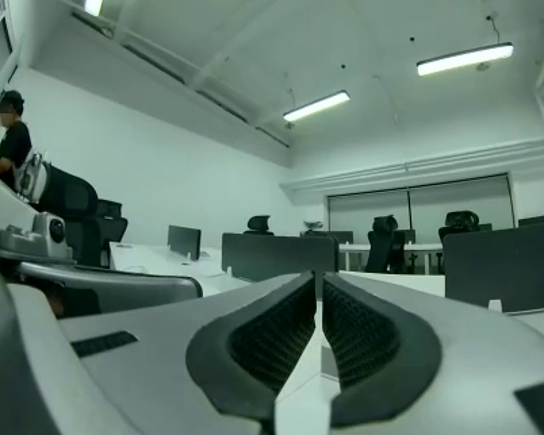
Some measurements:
Of pixel <255, 214> and pixel <264, 54>, is the latter farther from the camera? -> no
Would pixel <203, 104> be more than 20 ft from the camera in this shot? -> no
Next, the distance between pixel <264, 54> and pixel <306, 256>. -> approx. 9.6 ft
What is the Euclidean distance between pixel <211, 146> and pixel <246, 54>? -> approx. 5.3 ft
Which is at less depth: pixel <246, 54> or pixel <306, 256>? -> pixel <306, 256>
Quick one: pixel <211, 146> nearer the lens than pixel <479, 239>? -> no
What is the true 3D distance from pixel <479, 239> to pixel <203, 104>? -> approx. 13.1 ft
